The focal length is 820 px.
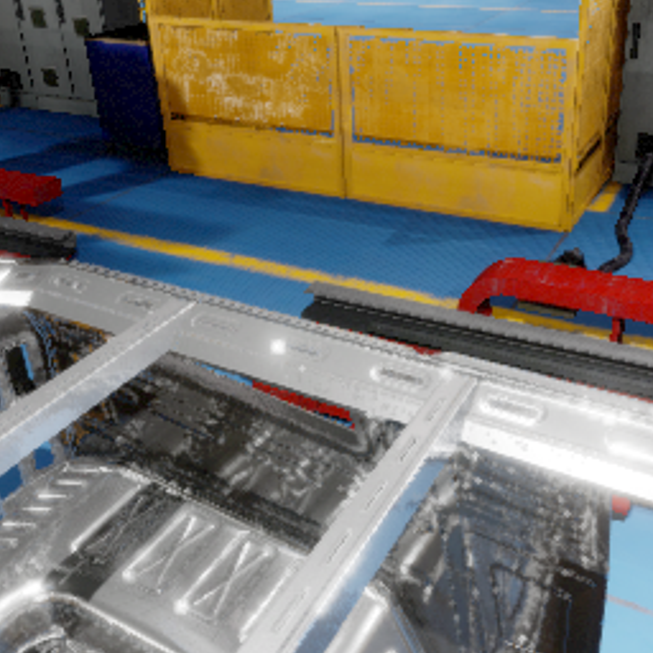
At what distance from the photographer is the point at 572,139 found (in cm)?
597

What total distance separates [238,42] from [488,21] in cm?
922

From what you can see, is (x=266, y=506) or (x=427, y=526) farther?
(x=266, y=506)

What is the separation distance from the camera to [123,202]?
7458 millimetres

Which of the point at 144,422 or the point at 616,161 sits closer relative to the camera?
the point at 144,422

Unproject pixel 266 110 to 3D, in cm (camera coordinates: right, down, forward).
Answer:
(-52, -197, 727)

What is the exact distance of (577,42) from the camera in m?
5.58

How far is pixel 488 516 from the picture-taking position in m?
1.80

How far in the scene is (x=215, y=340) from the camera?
5.36ft

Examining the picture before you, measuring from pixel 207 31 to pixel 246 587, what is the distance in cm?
614

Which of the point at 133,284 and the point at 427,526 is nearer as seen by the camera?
the point at 133,284

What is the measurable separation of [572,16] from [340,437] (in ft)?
49.6

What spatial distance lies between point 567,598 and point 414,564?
373 millimetres

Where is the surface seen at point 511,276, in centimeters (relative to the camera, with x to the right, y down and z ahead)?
(103, -29, 440)

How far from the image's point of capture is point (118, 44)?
26.1ft

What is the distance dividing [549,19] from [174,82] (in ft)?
32.0

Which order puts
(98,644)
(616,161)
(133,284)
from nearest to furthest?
(133,284), (98,644), (616,161)

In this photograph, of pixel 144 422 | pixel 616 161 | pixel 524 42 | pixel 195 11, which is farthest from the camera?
pixel 195 11

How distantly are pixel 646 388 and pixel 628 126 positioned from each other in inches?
148

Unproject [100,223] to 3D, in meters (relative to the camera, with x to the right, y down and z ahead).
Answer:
(-1.90, -0.91, 7.06)

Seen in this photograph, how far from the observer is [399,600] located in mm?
2098

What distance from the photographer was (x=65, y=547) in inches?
84.7

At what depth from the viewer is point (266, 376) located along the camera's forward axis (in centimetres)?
155
